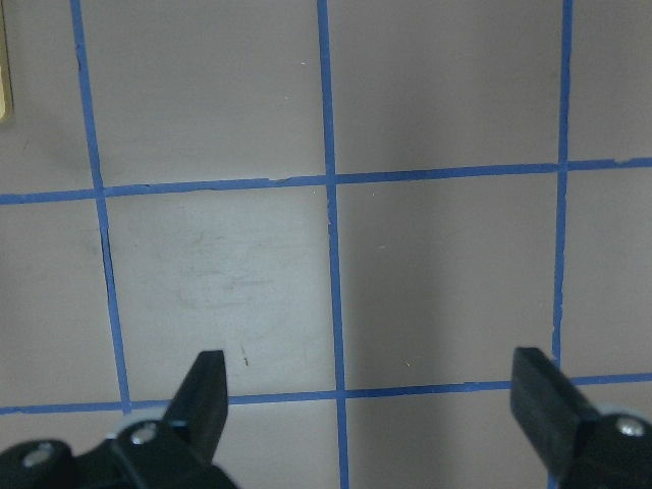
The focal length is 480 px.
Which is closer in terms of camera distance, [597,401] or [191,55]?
[191,55]

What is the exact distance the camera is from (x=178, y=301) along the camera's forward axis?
0.512 m

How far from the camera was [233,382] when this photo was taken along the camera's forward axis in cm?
52.8

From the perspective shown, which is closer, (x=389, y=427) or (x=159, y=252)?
(x=159, y=252)

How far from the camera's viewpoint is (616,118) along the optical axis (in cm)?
48.6

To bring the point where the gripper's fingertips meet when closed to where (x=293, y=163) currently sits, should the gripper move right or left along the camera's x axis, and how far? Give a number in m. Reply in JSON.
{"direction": "left", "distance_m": 0.053}

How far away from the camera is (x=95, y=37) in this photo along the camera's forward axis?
0.466m

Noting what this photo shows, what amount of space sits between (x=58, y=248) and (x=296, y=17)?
342 millimetres

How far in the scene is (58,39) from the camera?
466mm

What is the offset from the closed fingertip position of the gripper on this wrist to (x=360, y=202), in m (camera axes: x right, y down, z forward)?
(0.015, -0.081, 0.338)

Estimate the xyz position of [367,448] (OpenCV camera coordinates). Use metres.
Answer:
(0.038, 0.235, 0.543)

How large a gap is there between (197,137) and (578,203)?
1.314 feet

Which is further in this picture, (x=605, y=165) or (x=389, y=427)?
(x=389, y=427)

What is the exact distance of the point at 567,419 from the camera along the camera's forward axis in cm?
10.9

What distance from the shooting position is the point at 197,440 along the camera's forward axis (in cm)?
11.4

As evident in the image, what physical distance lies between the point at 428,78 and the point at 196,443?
44.0 cm

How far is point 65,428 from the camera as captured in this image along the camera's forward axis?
1.757 ft

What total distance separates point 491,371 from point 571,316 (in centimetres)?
10.5

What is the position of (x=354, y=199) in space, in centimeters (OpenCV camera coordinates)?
(2.1, -4.6, 49.6)

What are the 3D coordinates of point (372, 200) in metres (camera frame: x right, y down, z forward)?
(0.040, -0.045, 0.497)

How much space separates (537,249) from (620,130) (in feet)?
0.478

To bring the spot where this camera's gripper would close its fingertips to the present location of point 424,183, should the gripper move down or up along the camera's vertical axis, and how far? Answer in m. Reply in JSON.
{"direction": "up", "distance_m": 0.100}

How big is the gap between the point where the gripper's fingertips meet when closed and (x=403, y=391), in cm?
40.0

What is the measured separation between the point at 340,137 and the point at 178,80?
0.559ft

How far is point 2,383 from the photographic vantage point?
1.725 ft
